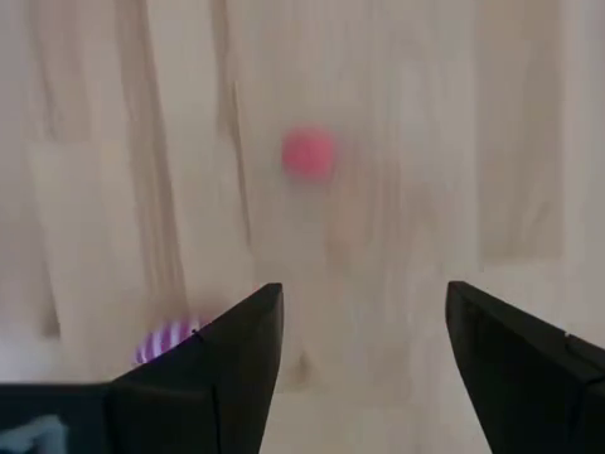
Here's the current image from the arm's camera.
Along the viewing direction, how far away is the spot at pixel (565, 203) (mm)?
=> It's 229mm away.
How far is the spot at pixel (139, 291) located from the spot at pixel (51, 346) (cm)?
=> 7.8cm
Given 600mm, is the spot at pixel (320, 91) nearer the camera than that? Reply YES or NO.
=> YES
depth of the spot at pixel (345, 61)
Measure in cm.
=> About 23.5cm.
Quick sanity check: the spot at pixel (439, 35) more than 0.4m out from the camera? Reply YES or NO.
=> NO
